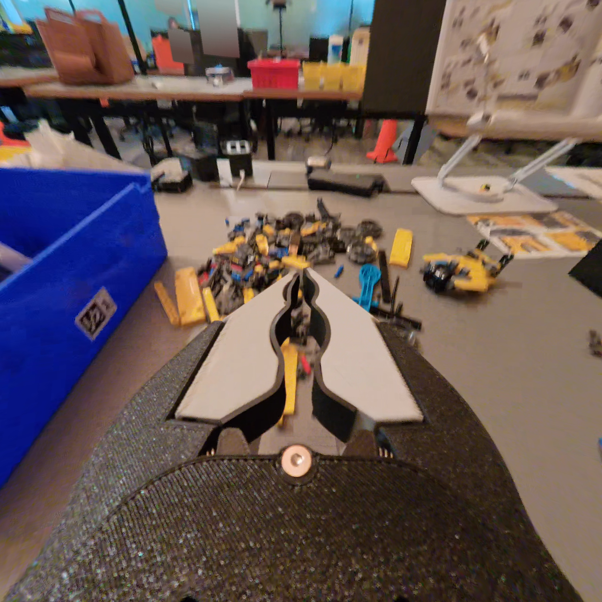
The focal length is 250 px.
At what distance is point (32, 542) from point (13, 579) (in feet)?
0.046

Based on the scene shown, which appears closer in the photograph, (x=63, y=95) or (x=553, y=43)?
(x=553, y=43)

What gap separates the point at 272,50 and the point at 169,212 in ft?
15.803

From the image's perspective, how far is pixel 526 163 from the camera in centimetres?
293.0

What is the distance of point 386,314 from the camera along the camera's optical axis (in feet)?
0.870

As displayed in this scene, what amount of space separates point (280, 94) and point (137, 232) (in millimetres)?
1510

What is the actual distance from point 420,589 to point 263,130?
406.2 centimetres

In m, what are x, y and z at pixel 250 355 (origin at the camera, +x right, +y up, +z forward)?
(-0.017, -0.018, 0.082)

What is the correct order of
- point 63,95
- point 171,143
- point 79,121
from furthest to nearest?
point 171,143 → point 79,121 → point 63,95

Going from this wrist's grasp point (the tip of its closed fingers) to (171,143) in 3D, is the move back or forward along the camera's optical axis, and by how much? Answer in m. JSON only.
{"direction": "forward", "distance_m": 3.049}

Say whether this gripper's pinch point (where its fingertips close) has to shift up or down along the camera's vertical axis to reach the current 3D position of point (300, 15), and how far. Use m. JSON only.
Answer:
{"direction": "up", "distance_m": 4.104}

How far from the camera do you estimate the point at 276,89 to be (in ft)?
4.524

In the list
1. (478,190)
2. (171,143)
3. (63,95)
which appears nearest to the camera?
(478,190)

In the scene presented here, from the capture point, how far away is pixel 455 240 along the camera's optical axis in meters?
0.385

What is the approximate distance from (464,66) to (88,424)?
1.880ft

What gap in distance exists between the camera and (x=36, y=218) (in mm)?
314

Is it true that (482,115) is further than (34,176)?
Yes

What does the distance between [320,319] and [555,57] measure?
1.638ft

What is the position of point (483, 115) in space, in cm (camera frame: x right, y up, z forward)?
(24.7, 25.2, 34.3)

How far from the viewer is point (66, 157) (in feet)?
1.385

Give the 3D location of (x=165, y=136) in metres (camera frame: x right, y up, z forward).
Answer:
(-1.430, 1.734, 2.657)

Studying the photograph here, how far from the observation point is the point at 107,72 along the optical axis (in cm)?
144.4

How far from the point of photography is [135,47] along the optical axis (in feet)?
7.344

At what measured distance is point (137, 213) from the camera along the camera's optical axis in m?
0.264

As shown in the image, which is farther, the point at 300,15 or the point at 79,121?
the point at 300,15

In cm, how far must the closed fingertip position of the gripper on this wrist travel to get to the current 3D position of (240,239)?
23.7

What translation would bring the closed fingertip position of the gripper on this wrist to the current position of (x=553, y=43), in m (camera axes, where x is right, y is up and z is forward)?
(0.316, 0.309, 0.164)
